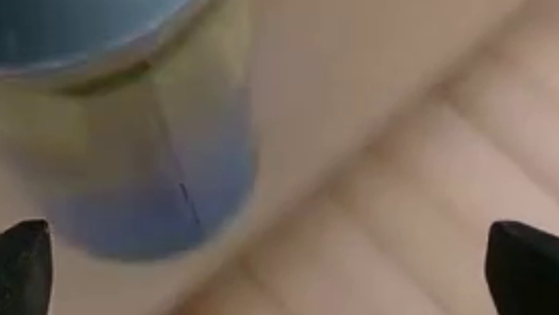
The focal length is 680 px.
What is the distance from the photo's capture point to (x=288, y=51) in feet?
0.687

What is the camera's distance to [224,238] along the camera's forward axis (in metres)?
0.187

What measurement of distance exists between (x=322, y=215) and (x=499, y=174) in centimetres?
6.3

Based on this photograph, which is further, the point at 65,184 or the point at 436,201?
the point at 436,201

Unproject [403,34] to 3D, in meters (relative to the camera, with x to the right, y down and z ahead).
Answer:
(0.038, -0.038, 0.213)

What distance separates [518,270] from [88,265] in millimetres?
118

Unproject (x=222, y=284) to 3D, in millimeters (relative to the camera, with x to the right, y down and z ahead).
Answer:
(-19, 42, 223)

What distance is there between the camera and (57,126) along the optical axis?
111 millimetres

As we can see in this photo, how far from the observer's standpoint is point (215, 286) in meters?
0.222

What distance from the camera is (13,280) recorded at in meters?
0.086

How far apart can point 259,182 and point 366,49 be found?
55 millimetres

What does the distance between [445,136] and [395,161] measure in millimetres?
21

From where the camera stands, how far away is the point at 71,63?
9.6cm

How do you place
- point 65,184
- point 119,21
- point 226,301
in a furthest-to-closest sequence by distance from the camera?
point 226,301
point 65,184
point 119,21

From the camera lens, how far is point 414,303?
0.222 metres

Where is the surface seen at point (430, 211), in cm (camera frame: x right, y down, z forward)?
(5.0, 1.8, 23.4)

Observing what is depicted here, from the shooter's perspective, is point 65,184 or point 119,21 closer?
point 119,21

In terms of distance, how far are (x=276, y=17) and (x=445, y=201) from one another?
8.5 centimetres

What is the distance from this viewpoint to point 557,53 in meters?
0.260

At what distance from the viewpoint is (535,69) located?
0.843ft

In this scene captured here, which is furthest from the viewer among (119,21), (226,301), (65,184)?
(226,301)

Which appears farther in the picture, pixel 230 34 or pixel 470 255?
pixel 470 255

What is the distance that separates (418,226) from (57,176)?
136mm
